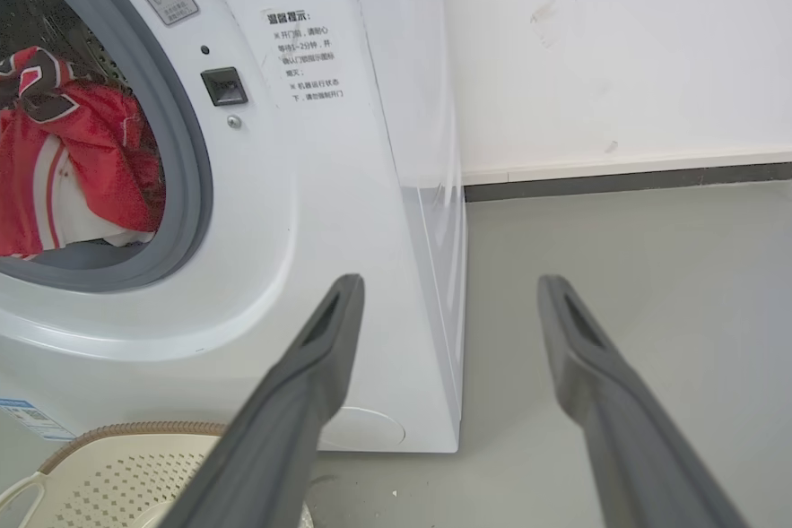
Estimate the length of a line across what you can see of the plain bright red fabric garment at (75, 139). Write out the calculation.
Actual size ≈ 14.0 cm
Opposite edges: (75, 65), (75, 241)
Size in the image = 241 - 65 = 176 px
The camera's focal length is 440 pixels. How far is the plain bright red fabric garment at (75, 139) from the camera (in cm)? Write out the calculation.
Distance from the camera = focal length * actual size / size in the image = 440 * 14.0 / 176 = 35.0 cm
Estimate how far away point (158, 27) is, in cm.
25.3
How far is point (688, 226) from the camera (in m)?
0.848
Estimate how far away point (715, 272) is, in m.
0.751
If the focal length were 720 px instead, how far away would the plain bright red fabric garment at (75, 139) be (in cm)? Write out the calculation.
Distance from the camera = focal length * actual size / size in the image = 720 * 14.0 / 176 = 57.3 cm
